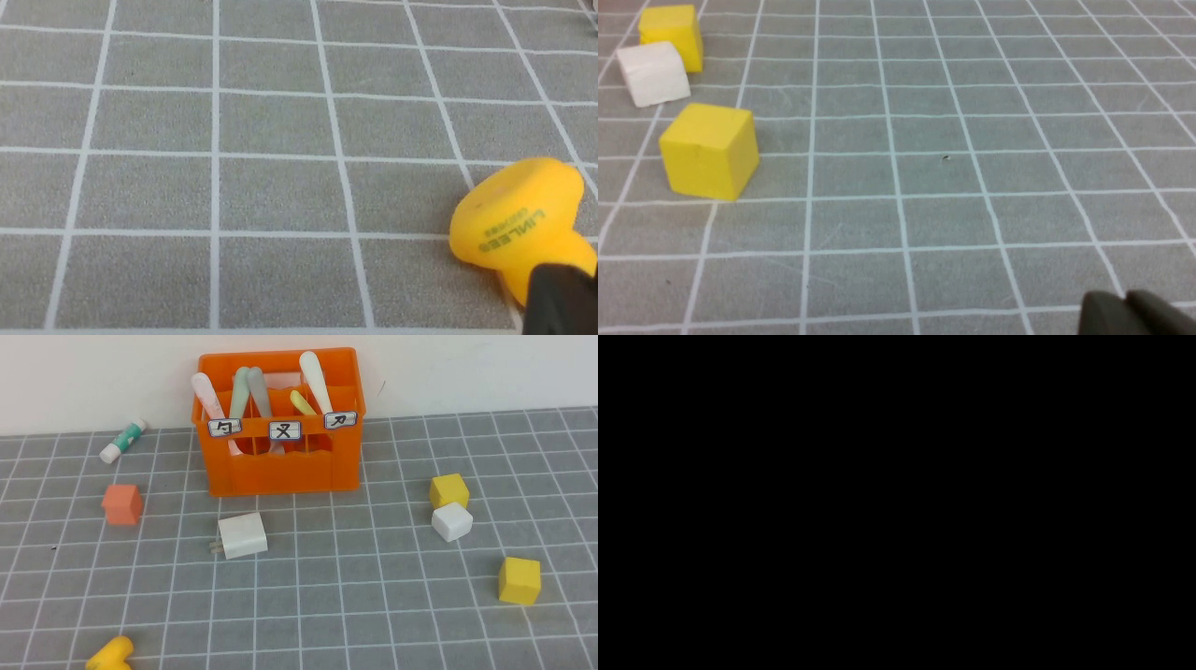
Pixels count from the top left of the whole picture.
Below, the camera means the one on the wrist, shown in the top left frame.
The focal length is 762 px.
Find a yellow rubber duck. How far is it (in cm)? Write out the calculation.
Position in the image: (521, 223)
Endpoints: (460, 260), (577, 209)
Size in pixels = sqrt((577 - 460)^2 + (260 - 209)^2) = 128 px
True size ≈ 4.0 cm
Distance = focal length * true size / size in pixels = 762 * 4.0 / 128 = 23.8 cm
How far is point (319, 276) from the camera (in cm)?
25.3
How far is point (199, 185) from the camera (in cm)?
28.0
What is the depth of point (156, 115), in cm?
30.8
